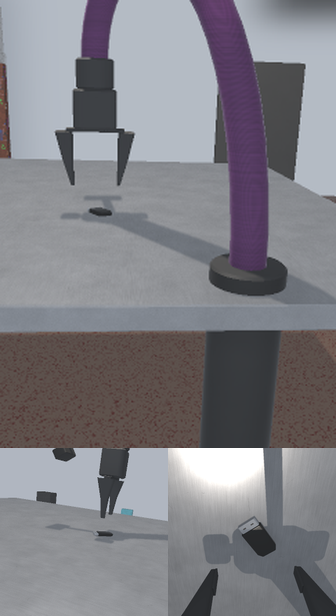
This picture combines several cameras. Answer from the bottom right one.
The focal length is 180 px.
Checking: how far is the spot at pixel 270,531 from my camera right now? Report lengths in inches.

8.4 inches

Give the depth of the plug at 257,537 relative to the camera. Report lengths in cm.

20.8 centimeters

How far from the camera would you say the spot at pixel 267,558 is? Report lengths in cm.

23.4 centimeters

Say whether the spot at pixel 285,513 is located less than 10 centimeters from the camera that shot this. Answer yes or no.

no

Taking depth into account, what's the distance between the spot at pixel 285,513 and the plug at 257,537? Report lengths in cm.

4.1 centimeters

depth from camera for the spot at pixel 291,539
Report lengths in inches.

8.7 inches

